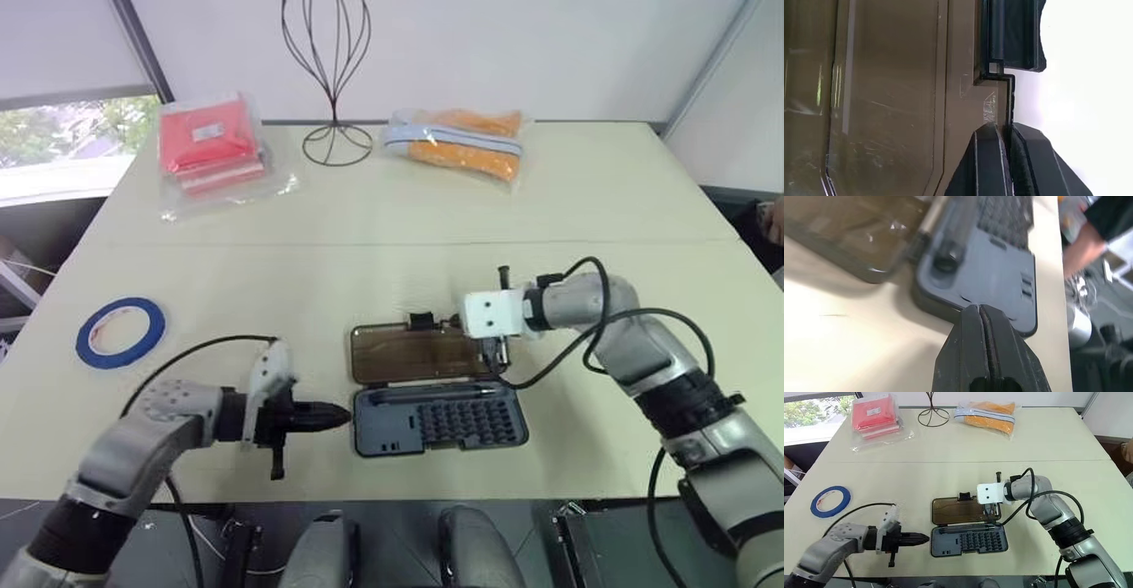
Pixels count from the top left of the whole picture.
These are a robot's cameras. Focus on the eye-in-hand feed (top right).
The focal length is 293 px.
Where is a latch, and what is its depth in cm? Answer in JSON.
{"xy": [1019, 24], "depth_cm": 10.5}
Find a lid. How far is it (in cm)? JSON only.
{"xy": [870, 111], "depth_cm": 10.9}
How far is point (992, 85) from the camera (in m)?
0.110
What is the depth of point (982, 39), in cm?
10.2
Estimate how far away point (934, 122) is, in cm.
11.7
